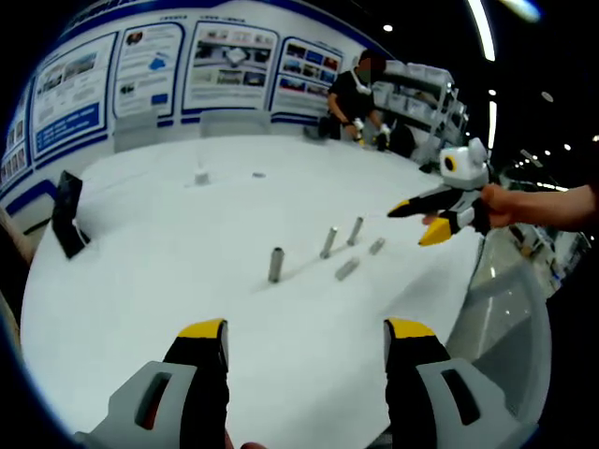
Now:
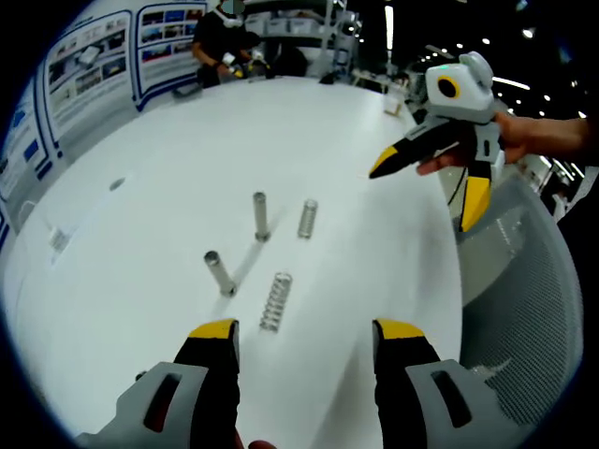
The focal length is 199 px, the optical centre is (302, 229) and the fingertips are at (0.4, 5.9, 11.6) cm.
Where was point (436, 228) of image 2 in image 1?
[453, 285]
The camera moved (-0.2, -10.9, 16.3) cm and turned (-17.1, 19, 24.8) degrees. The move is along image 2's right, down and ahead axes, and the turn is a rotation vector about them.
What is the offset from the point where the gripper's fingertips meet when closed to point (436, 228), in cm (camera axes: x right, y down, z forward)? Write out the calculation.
Match in image 1: (453, 285)
Lens distortion: too large to triangulate
Estimated depth ≈ 25.4 cm
Right of the camera ≈ 20.5 cm
Down from the camera ≈ -0.1 cm
From the fingertips = (right, down, depth) − fingertips = (20.5, -0.1, 25.4) − (0.4, 5.9, 11.6) = (20.1, -6.0, 13.8) cm
Between the fingers? no
